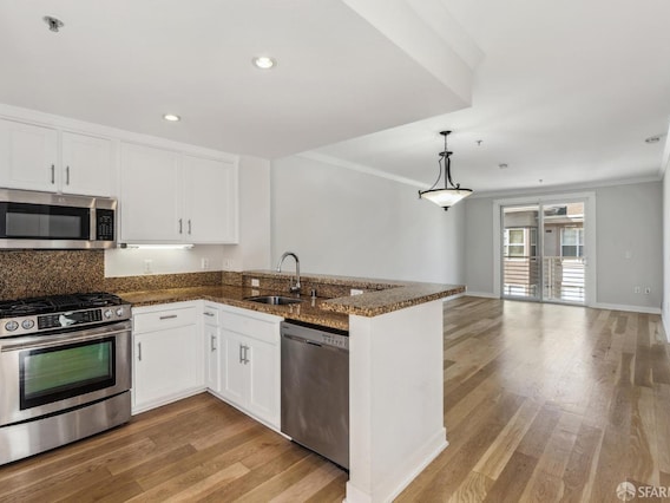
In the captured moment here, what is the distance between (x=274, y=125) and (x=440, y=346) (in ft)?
6.84

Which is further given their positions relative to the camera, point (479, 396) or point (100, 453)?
point (479, 396)

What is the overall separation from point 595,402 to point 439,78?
2.93 meters

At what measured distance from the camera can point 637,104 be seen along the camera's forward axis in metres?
3.37

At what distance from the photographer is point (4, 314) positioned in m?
2.10

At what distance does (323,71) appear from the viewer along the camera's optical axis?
2.03 meters

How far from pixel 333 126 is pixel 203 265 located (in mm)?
2071

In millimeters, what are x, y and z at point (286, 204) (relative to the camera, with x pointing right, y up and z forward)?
(-620, 584, 4491)

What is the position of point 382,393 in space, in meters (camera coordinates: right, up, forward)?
(0.25, -0.74, 1.90)

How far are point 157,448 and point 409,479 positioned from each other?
162 cm

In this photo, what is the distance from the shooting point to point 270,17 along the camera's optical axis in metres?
1.56

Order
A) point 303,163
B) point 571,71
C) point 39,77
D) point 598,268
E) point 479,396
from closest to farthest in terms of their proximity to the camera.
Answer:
point 39,77, point 571,71, point 479,396, point 303,163, point 598,268

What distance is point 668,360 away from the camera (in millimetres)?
4212

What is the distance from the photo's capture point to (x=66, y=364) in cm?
234

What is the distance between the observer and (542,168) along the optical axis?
235 inches

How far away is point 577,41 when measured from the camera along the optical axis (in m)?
2.32

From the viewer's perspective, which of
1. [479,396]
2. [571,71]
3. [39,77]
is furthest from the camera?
[479,396]

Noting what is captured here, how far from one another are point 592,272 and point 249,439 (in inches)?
305

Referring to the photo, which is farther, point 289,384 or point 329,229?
point 329,229

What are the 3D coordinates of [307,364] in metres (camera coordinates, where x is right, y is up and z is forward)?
(-0.17, -0.68, 2.19)

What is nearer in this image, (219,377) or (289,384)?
(289,384)

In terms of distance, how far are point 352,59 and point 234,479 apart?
95.0 inches

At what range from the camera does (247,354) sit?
266 cm
